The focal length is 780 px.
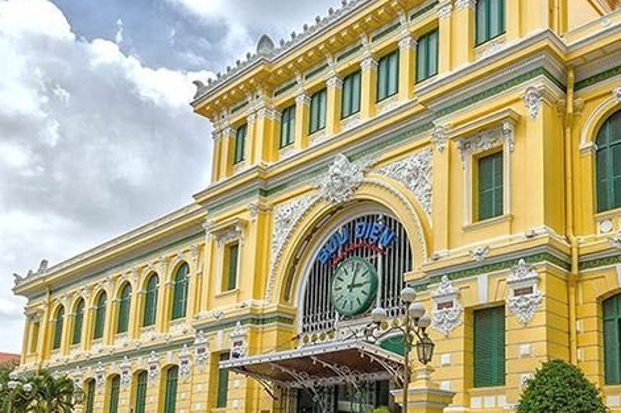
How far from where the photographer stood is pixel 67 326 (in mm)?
41695

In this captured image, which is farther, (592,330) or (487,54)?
(487,54)

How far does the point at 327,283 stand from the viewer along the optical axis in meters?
25.5

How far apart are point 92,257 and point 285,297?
1741 cm

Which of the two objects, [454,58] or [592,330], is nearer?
[592,330]

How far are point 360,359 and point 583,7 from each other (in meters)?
11.8

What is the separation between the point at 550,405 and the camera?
14.2 m

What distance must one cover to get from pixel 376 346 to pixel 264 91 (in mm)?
13249

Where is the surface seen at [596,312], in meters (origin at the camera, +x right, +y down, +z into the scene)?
(6.76, 2.50, 18.38)

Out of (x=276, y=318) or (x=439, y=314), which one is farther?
(x=276, y=318)

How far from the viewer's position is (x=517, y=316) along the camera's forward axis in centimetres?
1833

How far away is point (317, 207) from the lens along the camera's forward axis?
84.8 feet

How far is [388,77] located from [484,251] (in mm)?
8361

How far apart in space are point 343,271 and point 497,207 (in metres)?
6.33

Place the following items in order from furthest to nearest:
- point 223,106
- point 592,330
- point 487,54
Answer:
point 223,106 > point 487,54 > point 592,330

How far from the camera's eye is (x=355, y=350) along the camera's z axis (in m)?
20.4

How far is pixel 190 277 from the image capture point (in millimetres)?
33441

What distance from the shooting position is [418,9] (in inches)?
981

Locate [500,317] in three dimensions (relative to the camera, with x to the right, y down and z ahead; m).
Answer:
(4.67, 2.73, 19.08)

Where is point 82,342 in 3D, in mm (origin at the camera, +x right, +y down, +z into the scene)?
(-11749, 6992, 39664)

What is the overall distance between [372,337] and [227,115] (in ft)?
44.4

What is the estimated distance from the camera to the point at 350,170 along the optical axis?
24.7m

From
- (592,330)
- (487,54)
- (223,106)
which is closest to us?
(592,330)
